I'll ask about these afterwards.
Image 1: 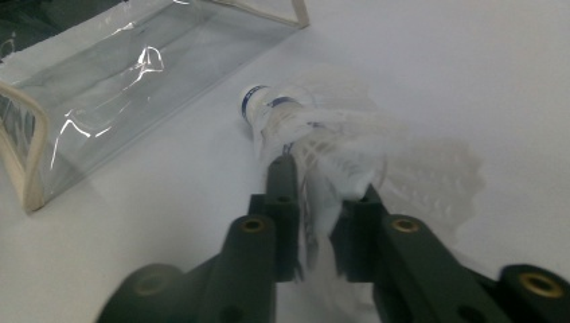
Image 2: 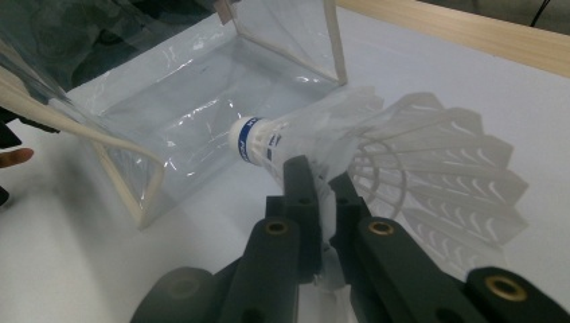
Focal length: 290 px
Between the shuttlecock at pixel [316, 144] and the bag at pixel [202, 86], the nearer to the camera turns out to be the shuttlecock.
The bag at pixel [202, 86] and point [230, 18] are 4.5 inches apart.
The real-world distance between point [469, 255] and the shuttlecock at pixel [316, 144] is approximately 4.1 inches.
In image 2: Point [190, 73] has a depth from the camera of 15.3 inches.
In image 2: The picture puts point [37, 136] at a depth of 14.4 inches.
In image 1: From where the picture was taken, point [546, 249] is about 4.3 inches away.
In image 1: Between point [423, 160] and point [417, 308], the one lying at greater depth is point [423, 160].
